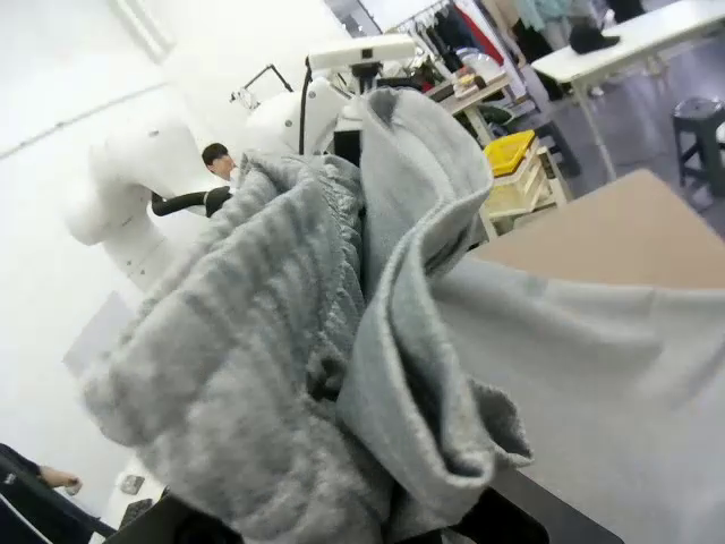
What's the depth of point (578, 268) in this frame?
Looks like 0.6 m.
Tell me the distance from the camera to point (399, 16).
Somewhere near 3.7 m.
Judging from the image, how far is point (536, 56) from point (42, 188)?
About 4.3 m.
For point (42, 188) and point (536, 56), whose distance to the camera is larger?
Farther: point (536, 56)
